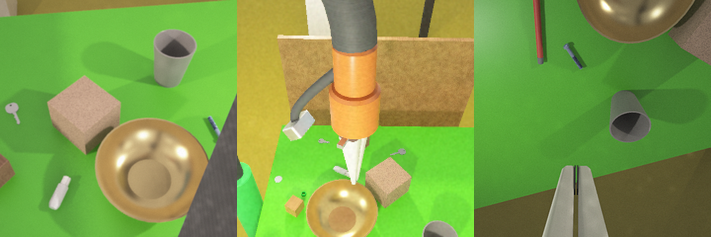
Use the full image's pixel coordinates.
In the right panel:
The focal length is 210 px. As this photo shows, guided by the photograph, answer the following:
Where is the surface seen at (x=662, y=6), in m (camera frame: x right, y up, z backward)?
(0.112, 0.181, -0.337)

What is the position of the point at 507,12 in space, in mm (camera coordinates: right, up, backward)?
(-147, 184, -351)

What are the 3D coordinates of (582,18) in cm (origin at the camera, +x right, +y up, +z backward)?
(-1.7, 17.6, -36.1)

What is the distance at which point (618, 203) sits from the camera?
2.528 meters

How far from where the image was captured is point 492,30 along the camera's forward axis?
0.369 metres

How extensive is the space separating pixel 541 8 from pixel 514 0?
0.150 feet

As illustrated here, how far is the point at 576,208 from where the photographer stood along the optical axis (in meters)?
2.597

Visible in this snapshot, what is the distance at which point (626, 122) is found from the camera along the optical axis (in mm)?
456

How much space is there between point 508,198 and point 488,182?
0.104m

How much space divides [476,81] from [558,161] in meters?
0.306

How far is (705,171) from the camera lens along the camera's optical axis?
2158 mm

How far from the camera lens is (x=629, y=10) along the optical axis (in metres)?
0.350

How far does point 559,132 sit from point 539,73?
0.557ft

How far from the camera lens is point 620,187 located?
7.623 feet

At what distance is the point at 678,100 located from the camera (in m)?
0.473

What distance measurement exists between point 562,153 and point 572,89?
212 mm

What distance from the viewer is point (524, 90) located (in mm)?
450
